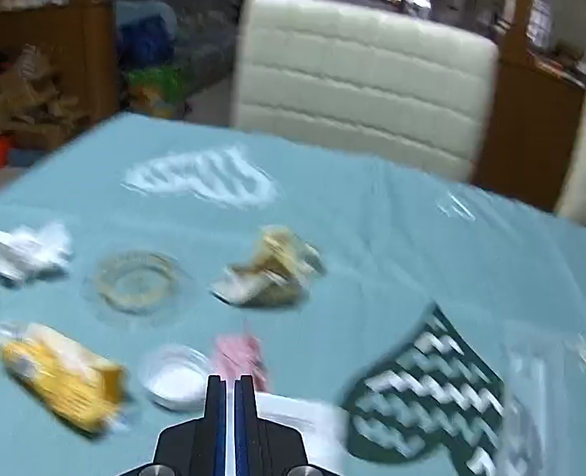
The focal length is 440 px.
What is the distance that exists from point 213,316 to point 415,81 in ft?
1.677

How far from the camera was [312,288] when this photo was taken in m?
0.345

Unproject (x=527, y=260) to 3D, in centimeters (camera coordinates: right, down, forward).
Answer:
(26.0, 1.8, 43.9)

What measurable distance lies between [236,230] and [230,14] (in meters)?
5.582

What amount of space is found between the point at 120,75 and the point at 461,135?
236.5 centimetres

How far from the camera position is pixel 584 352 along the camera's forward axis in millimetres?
329

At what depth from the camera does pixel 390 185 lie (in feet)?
1.731

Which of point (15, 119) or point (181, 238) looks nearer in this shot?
point (181, 238)

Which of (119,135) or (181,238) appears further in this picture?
(119,135)

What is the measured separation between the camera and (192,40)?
3.508 meters

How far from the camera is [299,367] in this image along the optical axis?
276 mm

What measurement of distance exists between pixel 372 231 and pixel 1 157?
2.358m

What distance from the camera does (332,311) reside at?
1.067 feet

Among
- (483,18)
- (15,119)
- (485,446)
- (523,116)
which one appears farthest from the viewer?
(483,18)

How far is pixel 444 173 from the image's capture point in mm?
678

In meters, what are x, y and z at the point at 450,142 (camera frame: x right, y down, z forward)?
(0.249, -0.153, 0.655)

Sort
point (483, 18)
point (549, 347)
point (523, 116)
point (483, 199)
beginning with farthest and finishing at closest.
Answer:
1. point (483, 18)
2. point (523, 116)
3. point (483, 199)
4. point (549, 347)

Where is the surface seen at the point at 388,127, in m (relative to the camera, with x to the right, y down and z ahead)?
(0.153, -0.175, 0.675)

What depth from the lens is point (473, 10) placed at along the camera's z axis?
14.107 feet

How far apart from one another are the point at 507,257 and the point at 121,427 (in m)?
0.405

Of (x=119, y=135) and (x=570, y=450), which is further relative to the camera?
(x=119, y=135)

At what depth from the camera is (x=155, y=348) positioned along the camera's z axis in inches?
10.57

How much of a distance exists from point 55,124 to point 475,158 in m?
2.065
